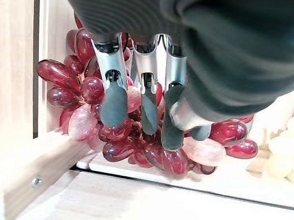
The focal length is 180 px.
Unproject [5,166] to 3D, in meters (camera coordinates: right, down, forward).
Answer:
(-0.083, 0.034, 0.111)

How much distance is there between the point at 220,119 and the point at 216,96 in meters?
0.014

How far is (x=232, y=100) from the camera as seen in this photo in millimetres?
60

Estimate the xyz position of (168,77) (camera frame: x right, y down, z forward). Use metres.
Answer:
(0.016, -0.024, 0.131)

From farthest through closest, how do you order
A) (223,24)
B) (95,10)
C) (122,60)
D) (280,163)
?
(280,163)
(122,60)
(95,10)
(223,24)

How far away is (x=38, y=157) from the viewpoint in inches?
4.87

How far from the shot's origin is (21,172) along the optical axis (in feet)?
0.356

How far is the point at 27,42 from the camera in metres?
0.144

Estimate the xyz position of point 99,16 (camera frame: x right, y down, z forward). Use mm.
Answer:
(-19, -38, 77)

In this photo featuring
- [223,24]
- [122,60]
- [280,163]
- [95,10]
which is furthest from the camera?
[280,163]

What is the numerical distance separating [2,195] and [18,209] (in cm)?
1.1

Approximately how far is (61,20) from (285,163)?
0.817ft

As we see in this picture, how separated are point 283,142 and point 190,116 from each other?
5.54 inches

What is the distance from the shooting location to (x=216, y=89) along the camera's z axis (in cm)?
6.0

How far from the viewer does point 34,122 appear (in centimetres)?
15.7

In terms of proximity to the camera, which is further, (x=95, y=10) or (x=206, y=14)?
(x=95, y=10)

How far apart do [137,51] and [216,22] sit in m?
0.080

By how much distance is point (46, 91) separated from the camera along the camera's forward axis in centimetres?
16.3

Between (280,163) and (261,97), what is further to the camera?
(280,163)

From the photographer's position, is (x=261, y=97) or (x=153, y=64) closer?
(x=261, y=97)

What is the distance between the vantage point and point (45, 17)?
156 mm

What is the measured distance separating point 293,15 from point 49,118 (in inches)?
7.05

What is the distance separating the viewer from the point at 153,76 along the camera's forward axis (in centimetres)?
13.6
